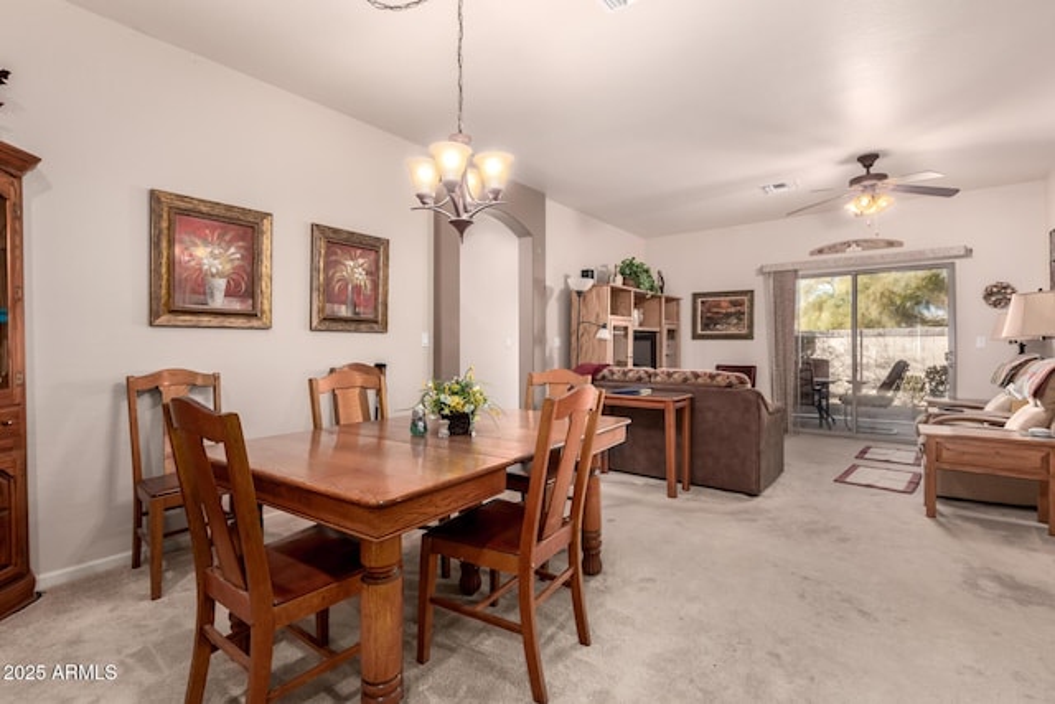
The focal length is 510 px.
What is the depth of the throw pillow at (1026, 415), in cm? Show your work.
Opposite edges: (1003, 427), (1049, 417)
Real size ≈ 29.5 cm
Apparent size = √((1049 - 1003)² + (427 - 417)²) = 47 px
Distance = focal length · real size / apparent size = 510 · 29.5 / 47 = 320.1 cm
